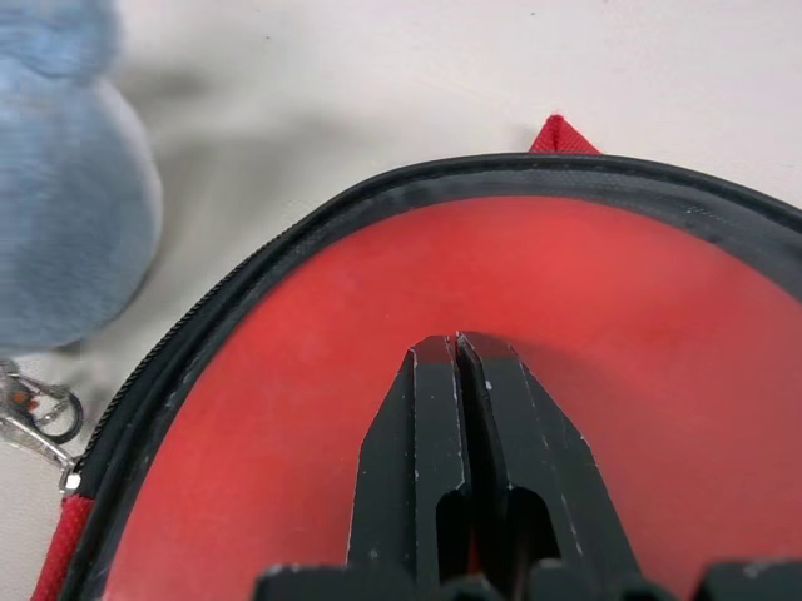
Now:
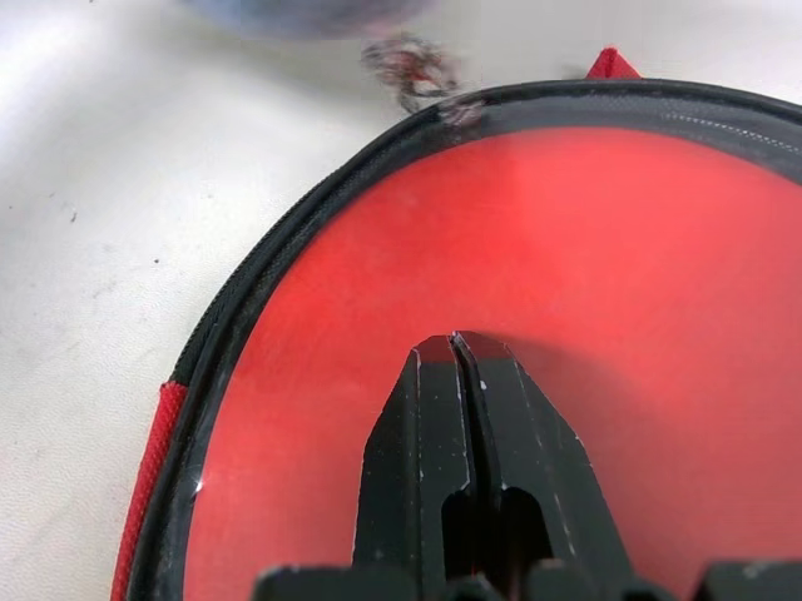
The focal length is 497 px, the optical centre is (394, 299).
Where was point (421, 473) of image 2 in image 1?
on the gripper
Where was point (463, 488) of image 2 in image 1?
on the gripper
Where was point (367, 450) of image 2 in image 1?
on the gripper
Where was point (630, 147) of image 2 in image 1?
[579, 212]
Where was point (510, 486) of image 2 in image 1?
on the gripper
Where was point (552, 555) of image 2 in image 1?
on the gripper
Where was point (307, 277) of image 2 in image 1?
[247, 352]
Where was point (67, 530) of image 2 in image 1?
out of view
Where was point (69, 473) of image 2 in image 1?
out of view
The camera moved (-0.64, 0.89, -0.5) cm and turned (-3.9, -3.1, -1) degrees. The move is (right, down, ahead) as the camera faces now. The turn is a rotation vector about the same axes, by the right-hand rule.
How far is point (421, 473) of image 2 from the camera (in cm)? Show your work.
In image 1: it moves with the camera, so can't triangulate
Depth: about 6.3 cm
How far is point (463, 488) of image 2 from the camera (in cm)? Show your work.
In image 1: it moves with the camera, so can't triangulate
Depth: about 6.1 cm
